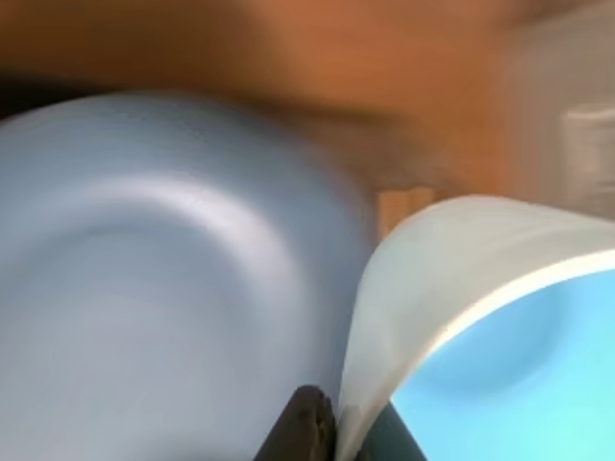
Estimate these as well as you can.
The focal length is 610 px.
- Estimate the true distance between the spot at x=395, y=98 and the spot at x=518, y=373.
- About 10.1in
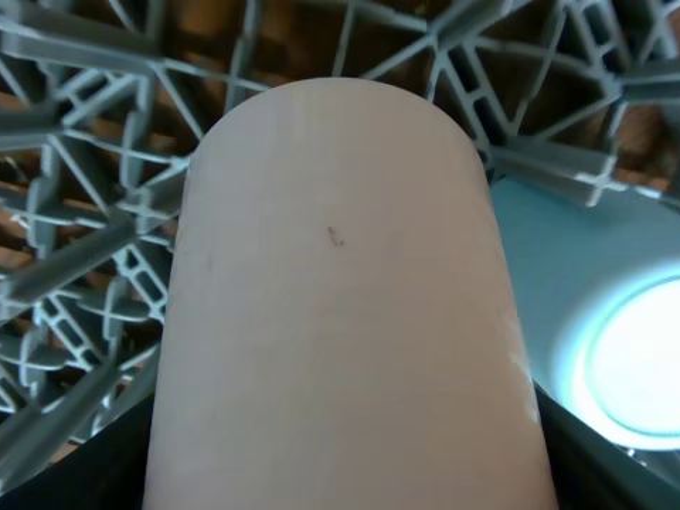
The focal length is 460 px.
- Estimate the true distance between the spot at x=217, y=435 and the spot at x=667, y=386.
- About 4.6in
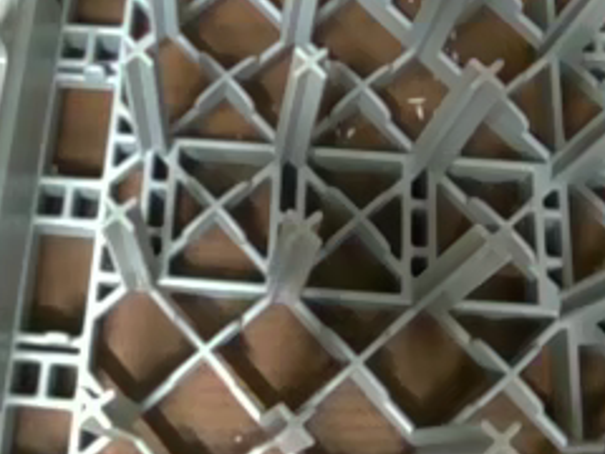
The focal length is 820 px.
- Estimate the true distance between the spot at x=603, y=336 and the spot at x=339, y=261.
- About 3.8in
